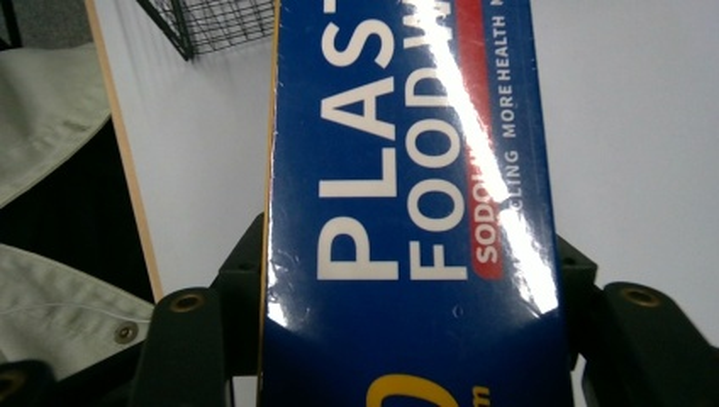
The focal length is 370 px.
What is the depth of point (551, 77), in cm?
28.6
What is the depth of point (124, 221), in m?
0.324
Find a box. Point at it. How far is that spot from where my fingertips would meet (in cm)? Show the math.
Where the fingertips would meet: at (388, 224), depth: about 11.2 cm
Box: at (416, 317), depth: about 6.7 cm
Ahead = object depth - fingertip depth = 6.7 - 11.2 = -4.5 cm
Right of the fingertips: about 0.2 cm
Down from the fingertips: about 1.4 cm
Straight-line distance = sqrt(ahead^2 + right^2 + down^2) = sqrt((-4.5)^2 + 0.2^2 + 1.4^2) = 4.7 cm
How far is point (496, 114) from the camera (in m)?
0.075
